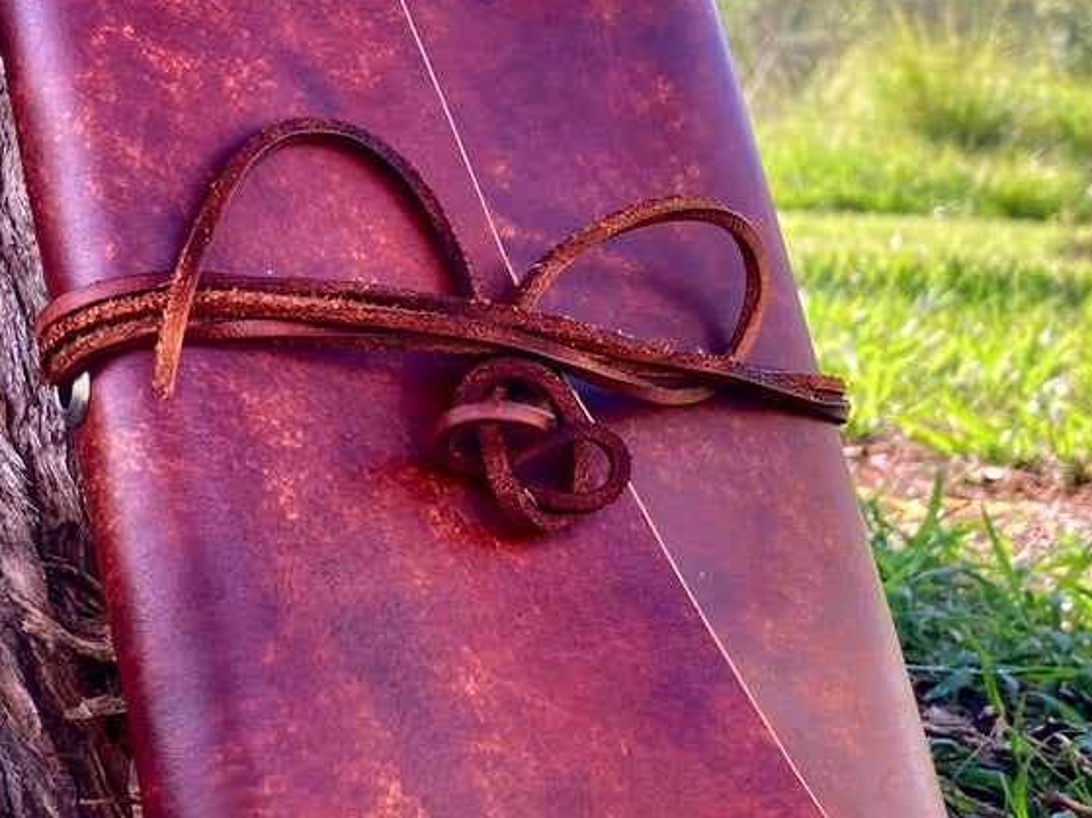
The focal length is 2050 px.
Operator: How far from the leather cord tie near <462, 319> is the brown leather journal cover near <348, 594>, in centimeters?
Robot: 4.8
Operator: If I'm looking through this camera, how far away is the brown leather journal cover, in centimeters?
Robot: 31.5
Operator: Where along the depth axis is the leather cord tie, counting from the camera, in centimeters?
Robot: 33.3
